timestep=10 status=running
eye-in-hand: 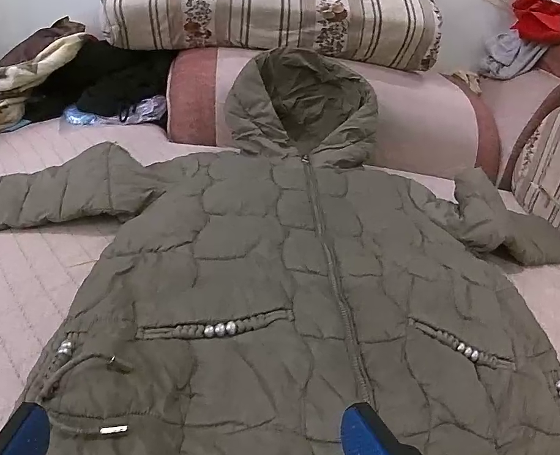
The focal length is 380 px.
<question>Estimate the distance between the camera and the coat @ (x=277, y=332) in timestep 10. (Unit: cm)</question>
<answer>I'd say 31.1 centimeters.</answer>
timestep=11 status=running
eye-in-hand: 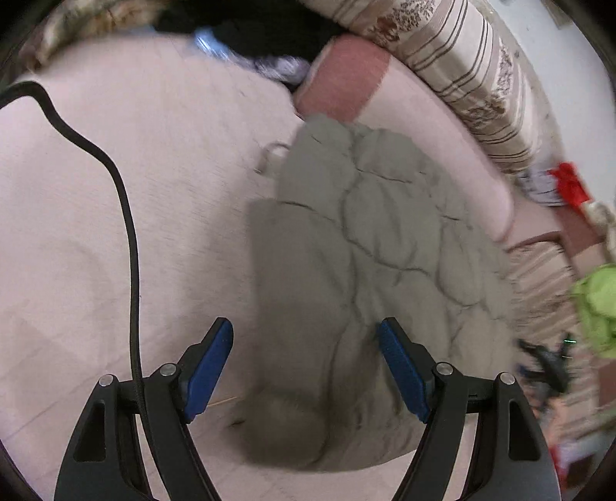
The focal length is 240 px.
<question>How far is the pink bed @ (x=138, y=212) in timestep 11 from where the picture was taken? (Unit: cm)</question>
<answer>About 14.6 centimeters from the camera.</answer>
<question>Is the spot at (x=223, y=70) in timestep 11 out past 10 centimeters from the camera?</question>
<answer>yep</answer>
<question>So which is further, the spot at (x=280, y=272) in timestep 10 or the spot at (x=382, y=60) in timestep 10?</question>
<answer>That would be the spot at (x=382, y=60) in timestep 10.</answer>
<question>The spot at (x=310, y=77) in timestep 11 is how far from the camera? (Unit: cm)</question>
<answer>That's 35.1 centimeters.</answer>
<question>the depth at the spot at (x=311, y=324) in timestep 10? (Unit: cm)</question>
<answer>About 32.6 centimeters from the camera.</answer>
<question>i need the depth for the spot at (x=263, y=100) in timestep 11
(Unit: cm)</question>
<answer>I'd say 29.9 centimeters.</answer>
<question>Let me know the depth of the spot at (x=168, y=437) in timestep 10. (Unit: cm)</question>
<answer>The depth is 21.4 centimeters.</answer>
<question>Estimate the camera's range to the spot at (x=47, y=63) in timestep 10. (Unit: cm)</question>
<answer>It's 69.0 centimeters away.</answer>
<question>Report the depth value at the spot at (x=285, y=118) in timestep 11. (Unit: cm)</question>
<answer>32.2 centimeters from the camera.</answer>
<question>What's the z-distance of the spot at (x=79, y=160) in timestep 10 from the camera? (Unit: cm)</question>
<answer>About 51.3 centimeters from the camera.</answer>
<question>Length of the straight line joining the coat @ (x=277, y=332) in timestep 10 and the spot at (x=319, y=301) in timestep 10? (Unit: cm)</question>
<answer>About 6.1 centimeters.</answer>
